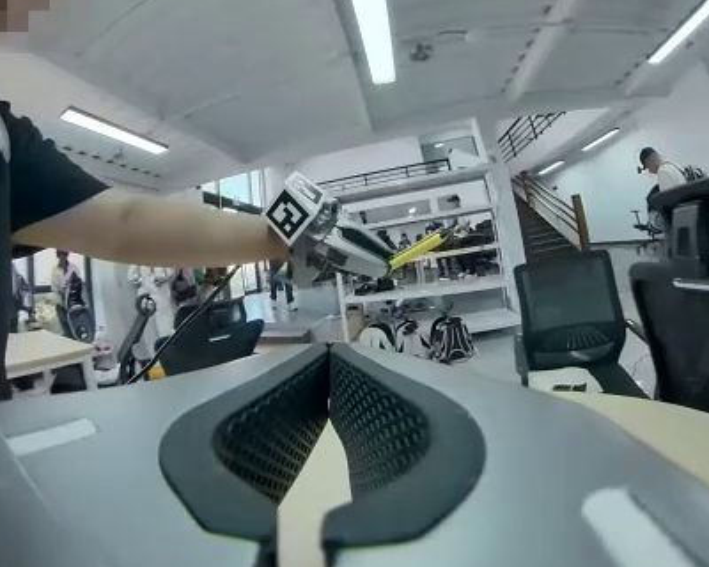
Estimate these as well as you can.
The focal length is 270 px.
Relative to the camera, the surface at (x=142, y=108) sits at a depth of 1.67 metres.
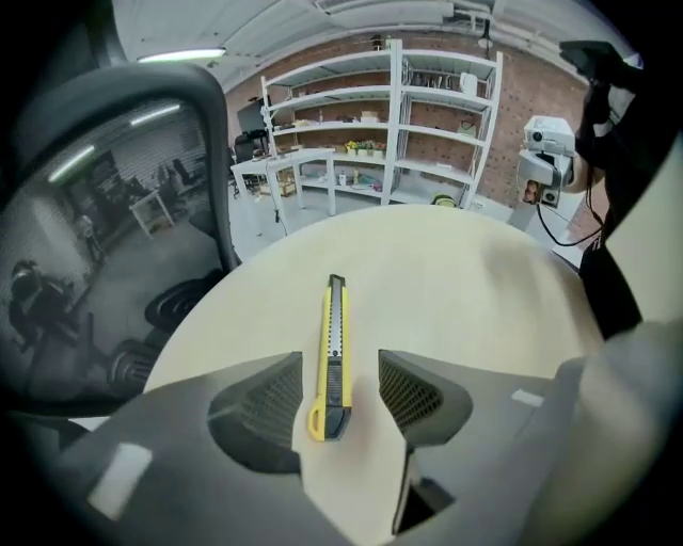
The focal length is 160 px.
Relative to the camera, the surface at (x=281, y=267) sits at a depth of 0.23 metres.
